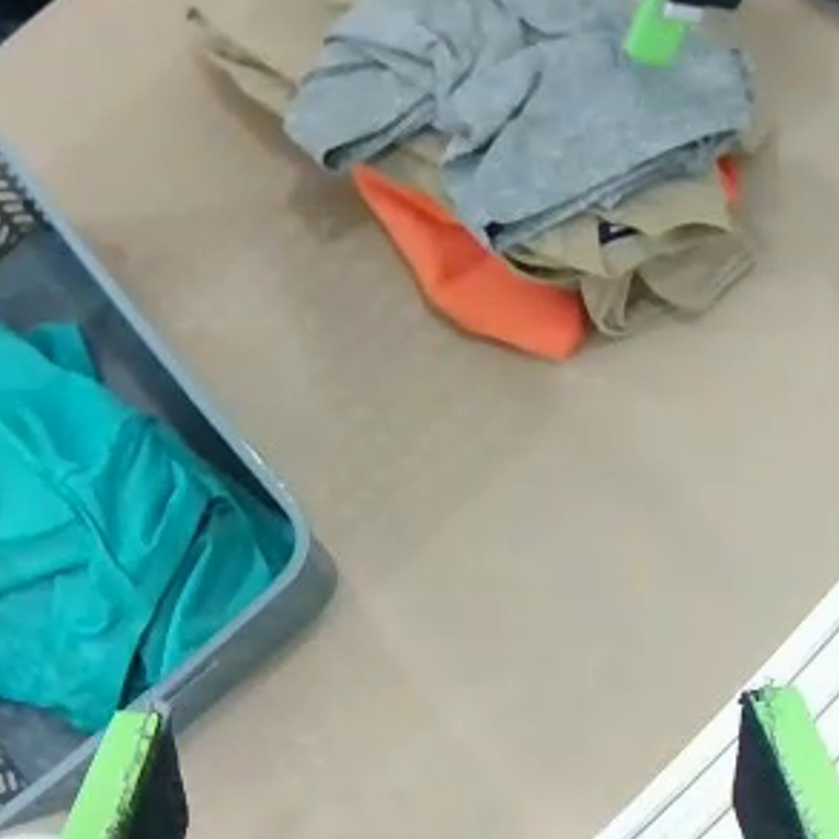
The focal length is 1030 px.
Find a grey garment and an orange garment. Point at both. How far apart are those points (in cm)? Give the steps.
Grey garment: at (488, 44), depth ≈ 50.1 cm
Orange garment: at (462, 279), depth ≈ 52.3 cm
Difference in the image plane ≈ 11.8 cm
Depth difference = 52.3 - 50.1 = 2.2 cm
Straight-line distance = √(difference in the image plane² + depth difference²) = √(11.8² + 2.2²) = 12.0 cm
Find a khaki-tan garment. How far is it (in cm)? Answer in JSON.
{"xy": [264, 35], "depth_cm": 53.0}
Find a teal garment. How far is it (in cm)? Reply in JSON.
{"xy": [67, 554], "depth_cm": 47.5}
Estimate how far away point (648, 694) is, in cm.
47.9
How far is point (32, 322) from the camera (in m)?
0.561
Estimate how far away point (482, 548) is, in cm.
50.7
